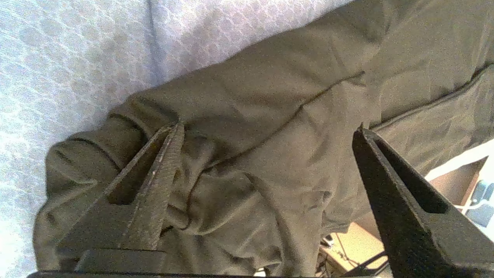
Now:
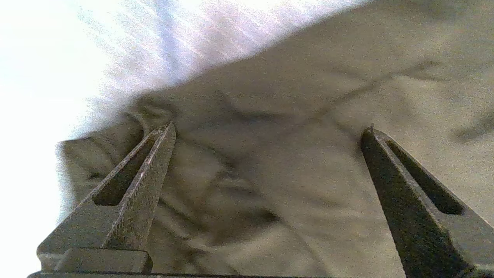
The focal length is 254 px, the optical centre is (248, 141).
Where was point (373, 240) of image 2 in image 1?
[308, 206]
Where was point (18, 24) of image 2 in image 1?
out of view
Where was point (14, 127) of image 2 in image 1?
out of view
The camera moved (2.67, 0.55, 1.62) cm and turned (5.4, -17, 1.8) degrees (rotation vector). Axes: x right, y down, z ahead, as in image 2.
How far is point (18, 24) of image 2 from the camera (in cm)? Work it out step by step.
In image 1: out of view, so can't triangulate
Estimated depth ≈ 9.7 cm
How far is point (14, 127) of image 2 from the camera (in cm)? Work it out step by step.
In image 1: out of view, so can't triangulate
Estimated depth ≈ 10.5 cm
